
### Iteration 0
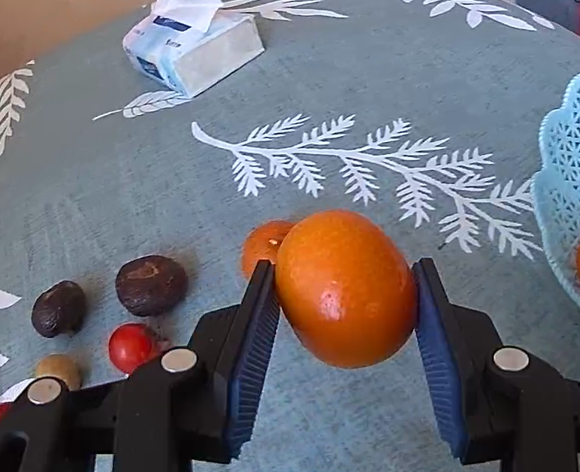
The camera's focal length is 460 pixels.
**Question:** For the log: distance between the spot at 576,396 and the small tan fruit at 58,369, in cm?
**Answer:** approx 23.8 centimeters

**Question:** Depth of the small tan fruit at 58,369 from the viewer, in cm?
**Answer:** 22.3 centimeters or so.


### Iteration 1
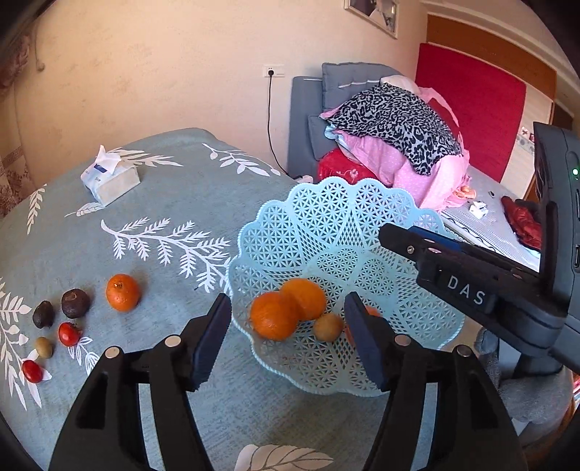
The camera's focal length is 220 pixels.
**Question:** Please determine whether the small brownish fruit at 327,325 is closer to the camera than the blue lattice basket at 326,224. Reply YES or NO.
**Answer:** YES

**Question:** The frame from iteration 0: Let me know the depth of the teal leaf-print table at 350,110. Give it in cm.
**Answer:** Its depth is about 33.1 centimeters.

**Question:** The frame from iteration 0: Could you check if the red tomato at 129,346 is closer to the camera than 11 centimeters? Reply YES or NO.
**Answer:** NO

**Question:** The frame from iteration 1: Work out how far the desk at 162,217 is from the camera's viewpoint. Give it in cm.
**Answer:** Roughly 29.2 centimeters.

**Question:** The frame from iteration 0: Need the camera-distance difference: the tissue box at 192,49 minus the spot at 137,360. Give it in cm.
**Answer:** Around 15.1 centimeters deeper.

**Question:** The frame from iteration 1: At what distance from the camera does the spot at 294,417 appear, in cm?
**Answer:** Roughly 13.2 centimeters.

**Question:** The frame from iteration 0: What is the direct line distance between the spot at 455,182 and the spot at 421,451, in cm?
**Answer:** 15.7 centimeters

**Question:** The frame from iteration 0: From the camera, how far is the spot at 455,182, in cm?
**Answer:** It's 25.9 centimeters away.

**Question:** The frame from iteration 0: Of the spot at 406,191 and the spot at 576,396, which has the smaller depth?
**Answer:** Pretty sure it's the spot at 576,396.

